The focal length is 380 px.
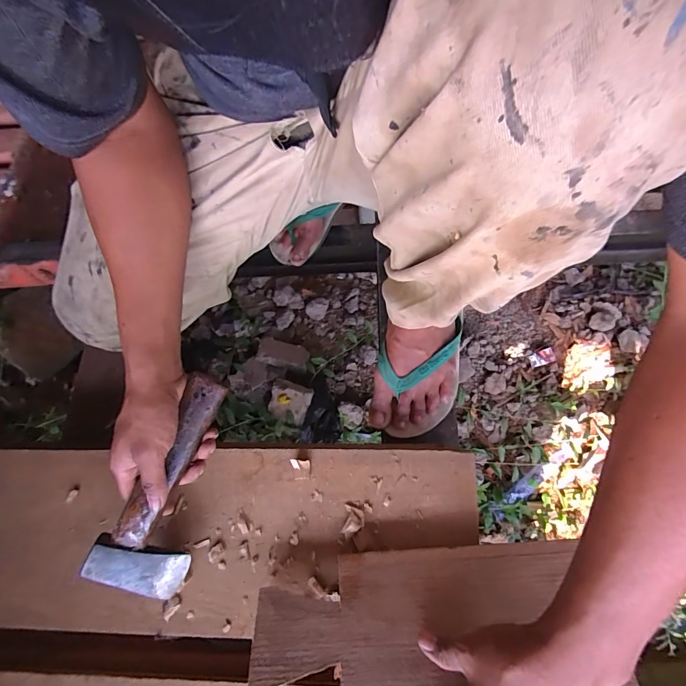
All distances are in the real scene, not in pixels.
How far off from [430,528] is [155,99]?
0.51 m

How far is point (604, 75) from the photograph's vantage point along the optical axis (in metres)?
0.11

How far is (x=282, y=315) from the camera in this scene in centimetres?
155.7

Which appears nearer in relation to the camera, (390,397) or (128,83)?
(128,83)

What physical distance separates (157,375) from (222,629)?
0.901ft

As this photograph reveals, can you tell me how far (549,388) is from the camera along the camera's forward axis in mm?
1410

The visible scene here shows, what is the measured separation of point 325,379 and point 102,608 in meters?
1.15

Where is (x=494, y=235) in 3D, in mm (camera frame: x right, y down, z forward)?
(67, -47, 170)

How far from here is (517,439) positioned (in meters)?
1.42

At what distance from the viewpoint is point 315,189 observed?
1.401 ft

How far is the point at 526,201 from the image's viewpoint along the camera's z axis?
0.14m

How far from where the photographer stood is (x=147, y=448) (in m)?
0.35

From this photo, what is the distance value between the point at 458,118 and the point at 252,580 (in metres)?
0.45

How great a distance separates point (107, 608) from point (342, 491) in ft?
0.93

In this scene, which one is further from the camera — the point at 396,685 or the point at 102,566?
the point at 102,566

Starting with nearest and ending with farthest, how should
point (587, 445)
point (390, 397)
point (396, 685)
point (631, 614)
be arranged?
point (631, 614)
point (396, 685)
point (390, 397)
point (587, 445)

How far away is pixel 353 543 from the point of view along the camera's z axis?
40.2 cm

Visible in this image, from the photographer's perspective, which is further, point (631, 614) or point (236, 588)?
point (236, 588)

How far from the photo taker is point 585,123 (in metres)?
0.12

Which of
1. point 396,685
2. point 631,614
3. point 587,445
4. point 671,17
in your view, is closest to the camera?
point 671,17

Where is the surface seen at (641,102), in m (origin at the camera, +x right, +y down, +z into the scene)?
(0.087, -0.070, 0.113)

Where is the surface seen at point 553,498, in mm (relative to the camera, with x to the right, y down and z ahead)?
(785, 583, 1364)

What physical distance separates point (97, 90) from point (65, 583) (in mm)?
492
